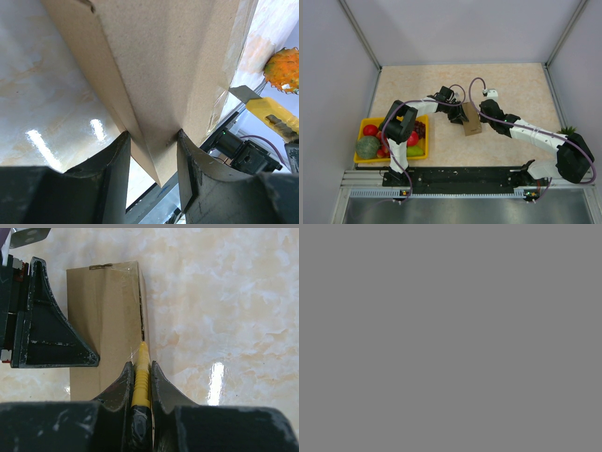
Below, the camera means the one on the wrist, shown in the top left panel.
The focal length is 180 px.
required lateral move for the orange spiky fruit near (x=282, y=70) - Right
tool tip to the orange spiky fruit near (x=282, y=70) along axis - 11 inches
